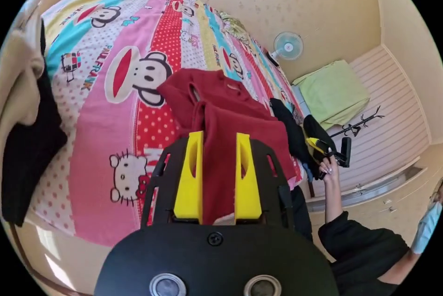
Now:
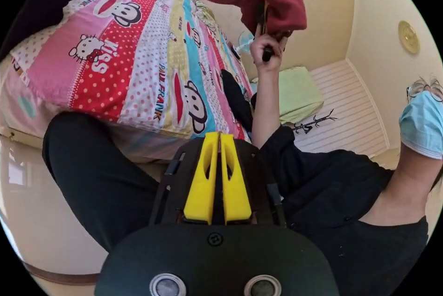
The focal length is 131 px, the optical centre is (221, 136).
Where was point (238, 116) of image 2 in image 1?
[295, 153]
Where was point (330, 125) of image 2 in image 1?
[377, 123]
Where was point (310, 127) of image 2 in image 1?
[359, 128]
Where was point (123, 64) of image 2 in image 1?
hidden
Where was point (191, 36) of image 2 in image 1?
[232, 67]
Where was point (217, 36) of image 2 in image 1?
[252, 48]
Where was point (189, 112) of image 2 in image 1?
hidden
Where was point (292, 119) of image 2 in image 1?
[340, 120]
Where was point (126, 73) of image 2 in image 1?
hidden
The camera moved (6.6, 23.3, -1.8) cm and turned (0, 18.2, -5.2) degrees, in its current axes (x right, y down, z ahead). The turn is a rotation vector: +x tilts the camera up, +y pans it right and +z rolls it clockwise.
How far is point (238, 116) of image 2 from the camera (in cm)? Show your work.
Match in image 1: (295, 153)
Lens distortion: too large to triangulate
Estimated depth ≈ 74.5 cm
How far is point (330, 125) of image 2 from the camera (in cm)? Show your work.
Match in image 1: (377, 123)
Lens distortion: too large to triangulate
Estimated depth ≈ 223.1 cm
